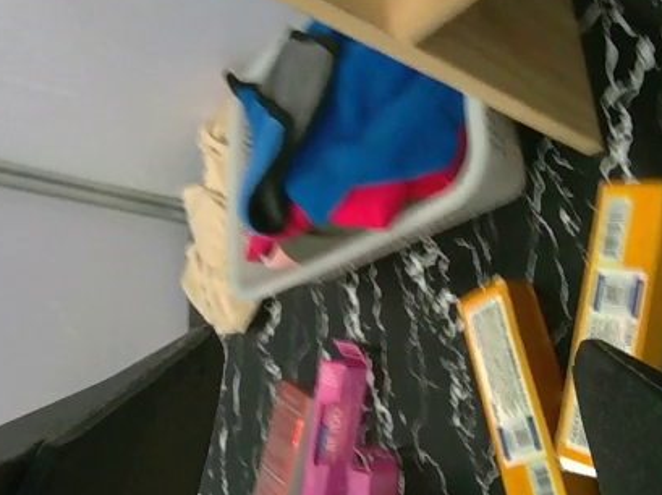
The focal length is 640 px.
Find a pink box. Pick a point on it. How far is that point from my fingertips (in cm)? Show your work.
Where the fingertips would meet: pixel (390, 351), depth ≈ 14.9 cm
Pink box: pixel (339, 398), depth ≈ 61.6 cm
Ahead = object depth − fingertip depth = 61.6 − 14.9 = 46.7 cm
Right of the fingertips ≈ -5.6 cm
Down from the fingertips ≈ 10.7 cm
Total distance = √(ahead² + right² + down²) = √(46.7² + (-5.6)² + 10.7²) = 48.2 cm
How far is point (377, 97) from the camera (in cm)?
47.3
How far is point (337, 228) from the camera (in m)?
0.51
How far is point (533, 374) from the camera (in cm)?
44.6
